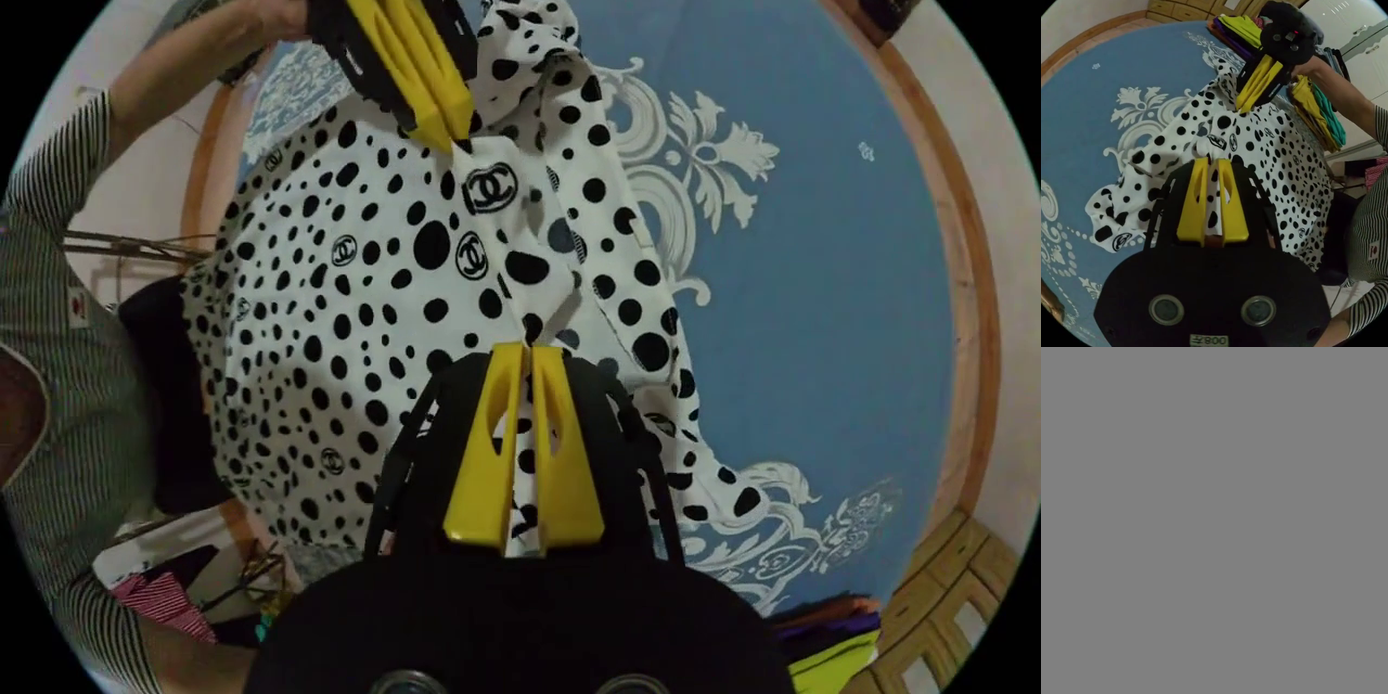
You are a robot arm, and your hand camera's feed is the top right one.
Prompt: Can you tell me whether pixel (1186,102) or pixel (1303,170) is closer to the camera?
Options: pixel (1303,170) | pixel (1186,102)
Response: pixel (1186,102)

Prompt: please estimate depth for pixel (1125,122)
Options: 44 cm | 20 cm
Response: 20 cm

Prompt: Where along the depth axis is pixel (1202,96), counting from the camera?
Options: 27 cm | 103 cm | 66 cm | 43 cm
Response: 27 cm

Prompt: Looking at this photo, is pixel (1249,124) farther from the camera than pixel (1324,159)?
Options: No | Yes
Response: No

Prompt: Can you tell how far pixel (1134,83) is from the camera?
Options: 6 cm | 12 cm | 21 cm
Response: 21 cm

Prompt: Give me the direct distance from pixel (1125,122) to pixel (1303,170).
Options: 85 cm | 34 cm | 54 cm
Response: 54 cm

